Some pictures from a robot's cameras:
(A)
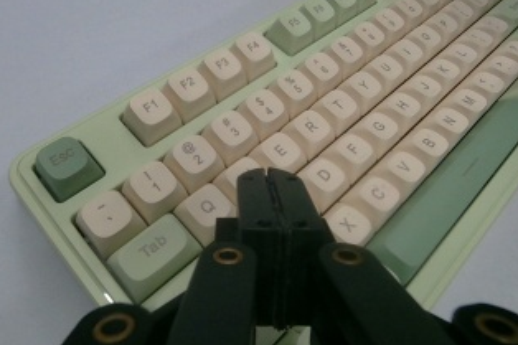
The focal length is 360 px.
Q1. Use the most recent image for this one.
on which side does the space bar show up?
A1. Right.

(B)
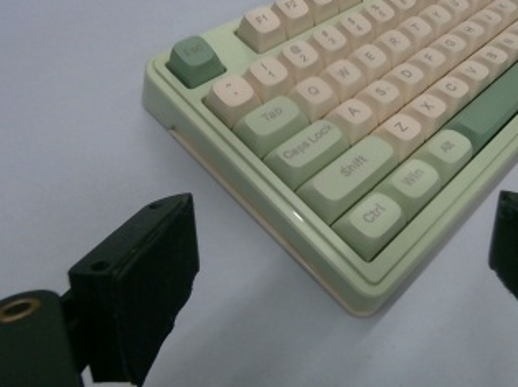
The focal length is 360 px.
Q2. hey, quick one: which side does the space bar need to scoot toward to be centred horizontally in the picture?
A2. Left.

